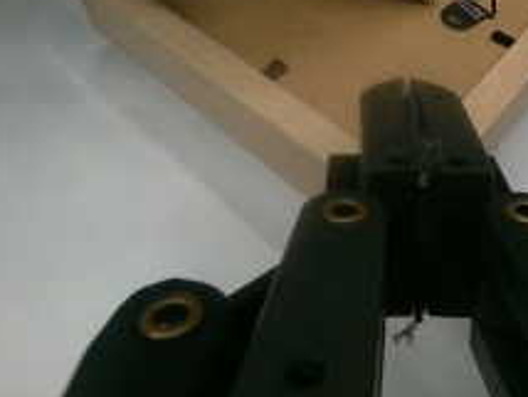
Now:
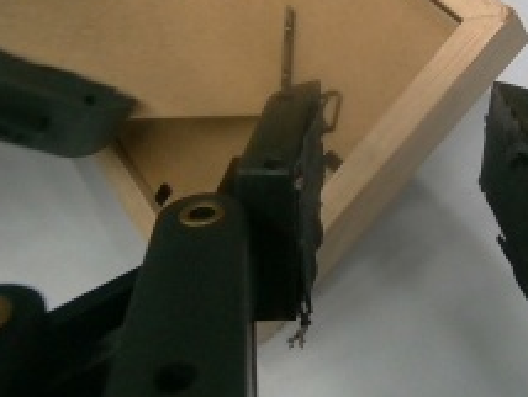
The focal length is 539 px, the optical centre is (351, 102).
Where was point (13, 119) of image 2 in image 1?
moved
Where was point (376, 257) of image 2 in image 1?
hidden
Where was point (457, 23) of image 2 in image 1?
moved
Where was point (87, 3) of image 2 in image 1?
moved
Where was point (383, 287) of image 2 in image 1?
hidden
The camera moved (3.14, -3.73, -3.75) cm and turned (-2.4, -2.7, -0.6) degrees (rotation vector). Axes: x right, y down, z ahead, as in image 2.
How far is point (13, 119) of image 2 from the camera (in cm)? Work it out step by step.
In image 1: it moved, so can't triangulate
Depth: about 12.6 cm
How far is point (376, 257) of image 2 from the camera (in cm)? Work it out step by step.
In image 1: hidden, so can't triangulate
Depth: about 18.3 cm
